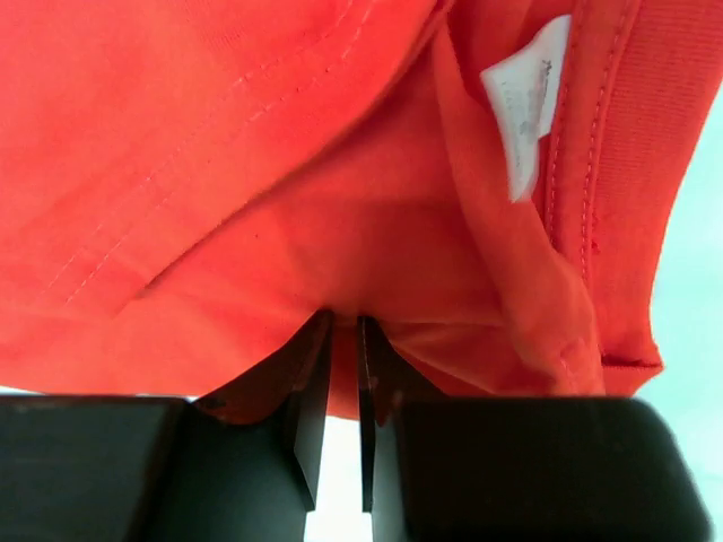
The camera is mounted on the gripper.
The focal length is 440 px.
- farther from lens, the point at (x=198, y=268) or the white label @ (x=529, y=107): The point at (x=198, y=268).
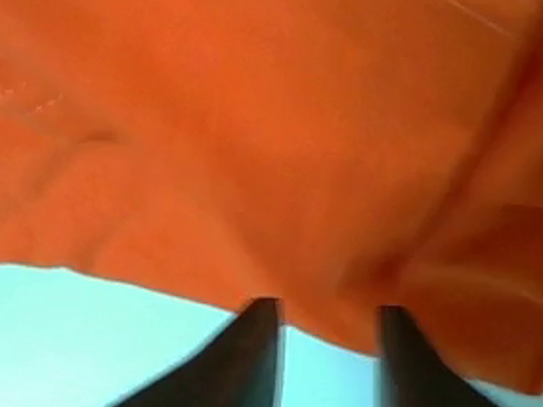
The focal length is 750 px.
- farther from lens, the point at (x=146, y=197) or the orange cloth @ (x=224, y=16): The point at (x=146, y=197).
